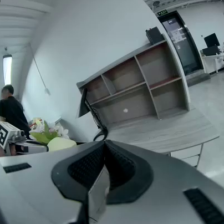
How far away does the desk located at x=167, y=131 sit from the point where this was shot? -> Around 51.7 centimetres.
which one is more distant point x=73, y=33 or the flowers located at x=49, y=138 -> Farther: point x=73, y=33
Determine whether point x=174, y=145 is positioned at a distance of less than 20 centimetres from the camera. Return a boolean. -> False
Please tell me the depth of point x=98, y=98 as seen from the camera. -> 91.9 centimetres, roughly.
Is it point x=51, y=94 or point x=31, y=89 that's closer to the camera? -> Looks like point x=51, y=94.
